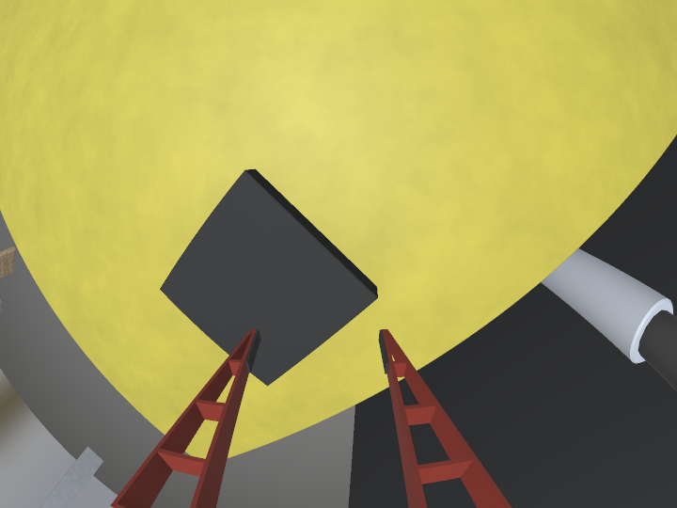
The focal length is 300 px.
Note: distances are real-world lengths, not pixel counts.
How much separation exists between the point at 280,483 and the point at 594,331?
5.767ft

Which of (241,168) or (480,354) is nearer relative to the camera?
(241,168)

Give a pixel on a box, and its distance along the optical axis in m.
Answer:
(266,278), 0.212 m

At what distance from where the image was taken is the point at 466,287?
0.737 feet

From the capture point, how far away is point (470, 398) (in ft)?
1.854

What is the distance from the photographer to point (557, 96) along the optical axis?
0.170 metres

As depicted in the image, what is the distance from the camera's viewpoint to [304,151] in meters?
0.205

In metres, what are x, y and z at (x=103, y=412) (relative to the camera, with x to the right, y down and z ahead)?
(-1.656, 1.118, 1.416)

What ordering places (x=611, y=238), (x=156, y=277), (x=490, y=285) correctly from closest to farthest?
(x=490, y=285), (x=156, y=277), (x=611, y=238)

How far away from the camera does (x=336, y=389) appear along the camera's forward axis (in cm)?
26.7

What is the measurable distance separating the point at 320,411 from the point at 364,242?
0.609 ft

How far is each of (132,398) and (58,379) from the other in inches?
90.84

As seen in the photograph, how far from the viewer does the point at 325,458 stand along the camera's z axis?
1.246m

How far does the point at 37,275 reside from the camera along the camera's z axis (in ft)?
0.902

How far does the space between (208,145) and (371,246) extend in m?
0.152

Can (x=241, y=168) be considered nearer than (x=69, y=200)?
Yes

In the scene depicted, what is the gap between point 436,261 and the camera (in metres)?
0.220

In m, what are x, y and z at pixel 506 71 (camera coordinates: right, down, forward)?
(0.128, -0.139, 0.171)
